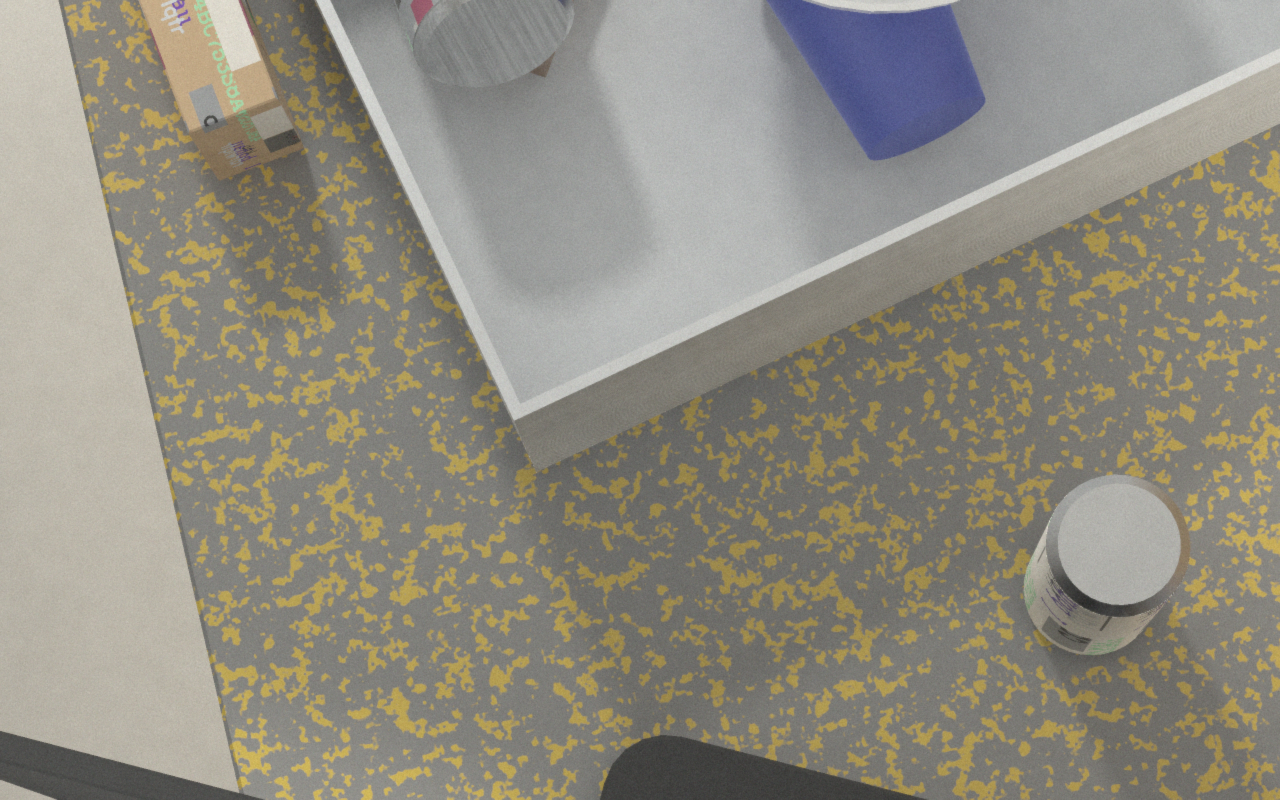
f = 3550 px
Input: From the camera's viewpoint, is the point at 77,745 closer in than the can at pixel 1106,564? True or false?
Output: False
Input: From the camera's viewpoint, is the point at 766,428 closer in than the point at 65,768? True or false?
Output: False
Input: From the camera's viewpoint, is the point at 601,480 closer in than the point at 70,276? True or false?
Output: True
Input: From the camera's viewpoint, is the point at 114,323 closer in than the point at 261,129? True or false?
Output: False
